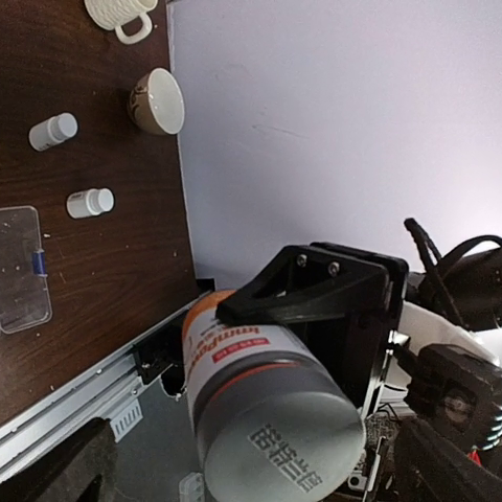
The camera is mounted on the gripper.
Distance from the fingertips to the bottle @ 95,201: 14.9 inches.
